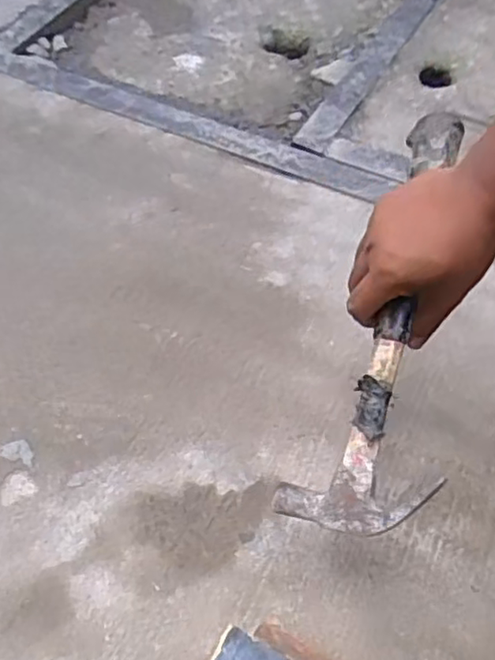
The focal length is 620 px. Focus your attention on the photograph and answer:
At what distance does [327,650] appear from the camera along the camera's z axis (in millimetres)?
509

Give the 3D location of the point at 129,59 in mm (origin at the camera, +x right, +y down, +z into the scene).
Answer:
(-198, -435, 1125)

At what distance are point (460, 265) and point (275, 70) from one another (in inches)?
29.93

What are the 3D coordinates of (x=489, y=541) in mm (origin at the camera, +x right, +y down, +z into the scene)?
(233, 204, 580)

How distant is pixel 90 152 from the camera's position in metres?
0.958

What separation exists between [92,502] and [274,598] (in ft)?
0.671

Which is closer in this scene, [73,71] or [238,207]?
[238,207]

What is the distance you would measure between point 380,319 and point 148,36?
2.854 ft

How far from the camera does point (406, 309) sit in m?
0.520

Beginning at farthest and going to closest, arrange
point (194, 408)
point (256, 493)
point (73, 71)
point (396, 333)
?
point (73, 71) → point (194, 408) → point (256, 493) → point (396, 333)

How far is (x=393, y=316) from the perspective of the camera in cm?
51.9

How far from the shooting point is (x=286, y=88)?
3.609 feet

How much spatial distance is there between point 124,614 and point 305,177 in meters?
0.634

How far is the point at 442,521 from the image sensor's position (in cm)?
59.2

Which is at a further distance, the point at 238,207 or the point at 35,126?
the point at 35,126

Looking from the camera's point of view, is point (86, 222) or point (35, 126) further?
point (35, 126)

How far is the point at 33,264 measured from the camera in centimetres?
81.2

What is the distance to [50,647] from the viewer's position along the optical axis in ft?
1.656

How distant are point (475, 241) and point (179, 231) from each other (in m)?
0.460

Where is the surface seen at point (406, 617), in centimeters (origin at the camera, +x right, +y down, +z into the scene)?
(14.6, 26.0, 53.1)

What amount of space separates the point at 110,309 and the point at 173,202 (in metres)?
0.191

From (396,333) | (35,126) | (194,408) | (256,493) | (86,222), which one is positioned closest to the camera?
(396,333)

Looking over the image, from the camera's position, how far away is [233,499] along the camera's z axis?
0.601 metres
